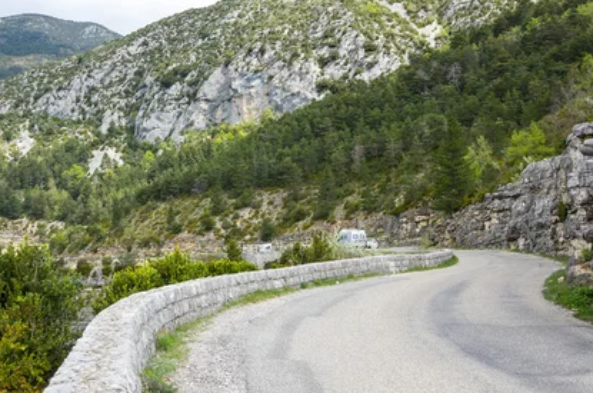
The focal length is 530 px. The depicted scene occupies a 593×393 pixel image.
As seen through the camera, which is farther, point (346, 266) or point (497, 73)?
point (497, 73)

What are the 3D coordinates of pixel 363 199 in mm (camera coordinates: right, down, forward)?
(7480, 341, 60830)

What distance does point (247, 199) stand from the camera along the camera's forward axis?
244ft

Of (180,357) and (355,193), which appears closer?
(180,357)

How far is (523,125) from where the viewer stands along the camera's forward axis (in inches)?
2358

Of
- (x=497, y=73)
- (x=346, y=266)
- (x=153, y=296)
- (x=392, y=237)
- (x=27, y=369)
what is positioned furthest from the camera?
(x=497, y=73)

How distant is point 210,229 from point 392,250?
36405 mm

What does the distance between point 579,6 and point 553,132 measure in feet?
134

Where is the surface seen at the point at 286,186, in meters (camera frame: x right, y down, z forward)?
(-1.51, -1.39, 75.27)

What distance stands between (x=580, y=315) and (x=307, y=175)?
64.1 metres

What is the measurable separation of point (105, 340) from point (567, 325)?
382 inches

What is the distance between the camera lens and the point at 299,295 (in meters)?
17.7

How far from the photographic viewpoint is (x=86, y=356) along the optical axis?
541 centimetres

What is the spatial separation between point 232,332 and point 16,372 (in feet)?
15.7

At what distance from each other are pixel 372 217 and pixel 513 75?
2947cm

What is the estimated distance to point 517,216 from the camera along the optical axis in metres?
41.3

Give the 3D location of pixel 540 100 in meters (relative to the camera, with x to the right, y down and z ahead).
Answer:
(26.13, -10.28, 59.64)

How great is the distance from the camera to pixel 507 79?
71231 millimetres

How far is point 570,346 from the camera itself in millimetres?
9382

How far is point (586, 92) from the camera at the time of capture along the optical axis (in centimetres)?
5165

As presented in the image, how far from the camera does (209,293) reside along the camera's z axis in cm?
1335

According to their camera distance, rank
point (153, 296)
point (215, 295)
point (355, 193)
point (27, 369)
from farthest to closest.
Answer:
1. point (355, 193)
2. point (215, 295)
3. point (153, 296)
4. point (27, 369)

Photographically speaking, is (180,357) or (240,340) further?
(240,340)
